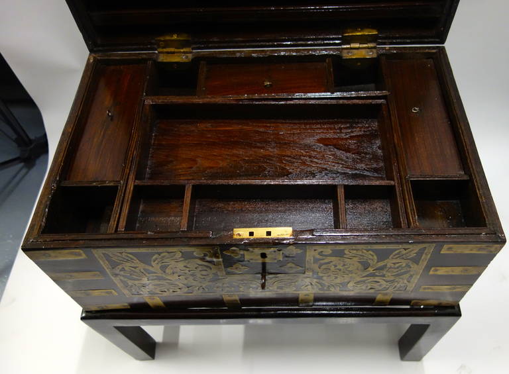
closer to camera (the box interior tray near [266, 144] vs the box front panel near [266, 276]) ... the box front panel
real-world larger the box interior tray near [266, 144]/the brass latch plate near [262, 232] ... the box interior tray
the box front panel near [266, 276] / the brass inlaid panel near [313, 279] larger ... the box front panel
